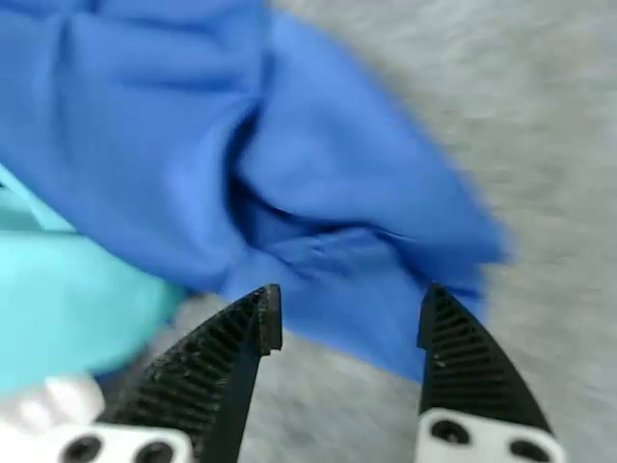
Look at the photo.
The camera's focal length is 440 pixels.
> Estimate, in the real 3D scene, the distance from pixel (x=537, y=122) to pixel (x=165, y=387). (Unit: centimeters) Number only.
15.7
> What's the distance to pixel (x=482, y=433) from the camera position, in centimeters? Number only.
7.4
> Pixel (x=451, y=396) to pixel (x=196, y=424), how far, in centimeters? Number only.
4.9
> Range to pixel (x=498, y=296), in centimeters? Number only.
17.8
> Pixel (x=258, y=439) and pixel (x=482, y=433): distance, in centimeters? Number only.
13.1
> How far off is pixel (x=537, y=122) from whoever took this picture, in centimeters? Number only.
16.6
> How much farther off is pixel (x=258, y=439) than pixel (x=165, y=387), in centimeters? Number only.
9.5
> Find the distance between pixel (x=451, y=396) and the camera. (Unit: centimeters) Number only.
8.7
